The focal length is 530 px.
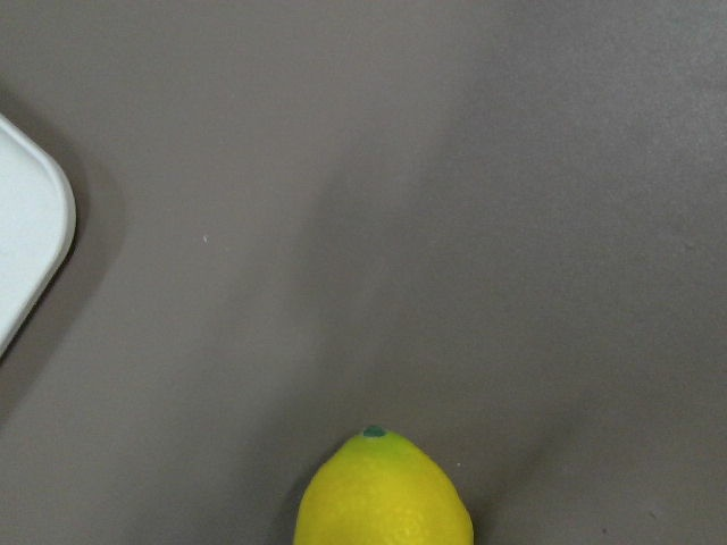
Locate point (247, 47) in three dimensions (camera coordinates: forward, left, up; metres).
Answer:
(0.226, 0.051, 0.096)

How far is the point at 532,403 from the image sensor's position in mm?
204

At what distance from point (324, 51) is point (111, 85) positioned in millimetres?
101

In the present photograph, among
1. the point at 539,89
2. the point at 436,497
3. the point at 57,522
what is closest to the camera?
the point at 436,497

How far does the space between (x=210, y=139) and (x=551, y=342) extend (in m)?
0.17

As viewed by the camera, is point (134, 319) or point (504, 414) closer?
point (504, 414)

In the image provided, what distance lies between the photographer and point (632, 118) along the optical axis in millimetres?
194

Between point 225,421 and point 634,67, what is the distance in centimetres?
21.8

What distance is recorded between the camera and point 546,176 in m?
0.20

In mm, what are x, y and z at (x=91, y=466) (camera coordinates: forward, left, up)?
(247, 129, -92)

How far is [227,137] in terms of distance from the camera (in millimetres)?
228

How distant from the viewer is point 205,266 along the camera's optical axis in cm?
23.2

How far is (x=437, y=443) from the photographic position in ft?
0.69

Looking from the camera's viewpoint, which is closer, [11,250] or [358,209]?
[358,209]

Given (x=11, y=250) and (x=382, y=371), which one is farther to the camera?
(x=11, y=250)

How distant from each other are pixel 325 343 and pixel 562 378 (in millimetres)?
95

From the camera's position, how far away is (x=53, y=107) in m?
0.25

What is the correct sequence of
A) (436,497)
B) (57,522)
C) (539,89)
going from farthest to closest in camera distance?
(57,522) > (539,89) > (436,497)

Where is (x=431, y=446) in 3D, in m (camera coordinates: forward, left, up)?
(0.212, -0.027, -0.071)

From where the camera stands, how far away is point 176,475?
0.778 feet

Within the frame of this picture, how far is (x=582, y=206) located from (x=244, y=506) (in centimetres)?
18.9

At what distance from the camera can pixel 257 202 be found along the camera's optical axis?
8.90 inches

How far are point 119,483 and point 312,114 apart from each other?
19.0 centimetres
